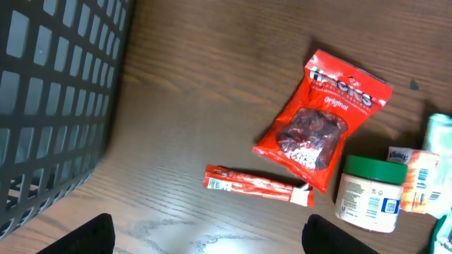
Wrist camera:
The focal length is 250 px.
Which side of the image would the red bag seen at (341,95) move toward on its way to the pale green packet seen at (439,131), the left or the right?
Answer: right
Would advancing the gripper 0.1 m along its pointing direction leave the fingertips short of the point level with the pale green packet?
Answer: yep
